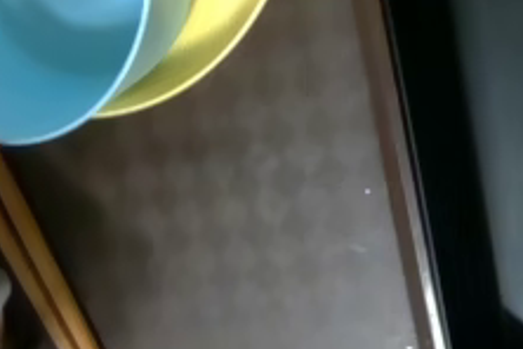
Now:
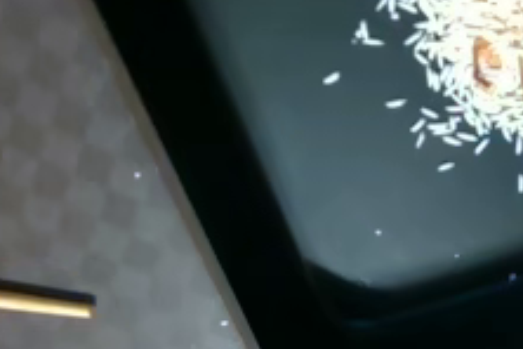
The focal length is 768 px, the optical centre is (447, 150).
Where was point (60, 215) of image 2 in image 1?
[286, 211]
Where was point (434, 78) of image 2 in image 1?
out of view
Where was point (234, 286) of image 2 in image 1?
[447, 320]
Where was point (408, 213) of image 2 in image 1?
out of view
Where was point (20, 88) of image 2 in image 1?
[283, 88]
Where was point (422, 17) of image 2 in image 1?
out of view
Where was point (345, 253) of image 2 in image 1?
out of view
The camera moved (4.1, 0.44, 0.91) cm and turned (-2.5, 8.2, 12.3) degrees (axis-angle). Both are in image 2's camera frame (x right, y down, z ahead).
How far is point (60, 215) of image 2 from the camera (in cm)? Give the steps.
Match in image 1: (286, 211)
Lens distortion: small
Without the rotation = (286, 211) rotated by (2.5, -8.2, -12.3) degrees = (183, 225)
Parallax in x = 183 − 60 = 123 px
Pixels from centre = 183 − 447 = -264 px
Depth = (focal length × move right − pixels from centre × move ahead) / parallax = (768 × 4.1 − (-264) × 0.91) / 123 = (3148.8 − (-240.24)) / 123 = 3389.04 / 123 = 27.6 cm
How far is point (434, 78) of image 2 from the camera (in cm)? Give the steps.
Match in image 1: out of view, so can't triangulate
Depth ≈ 25.1 cm
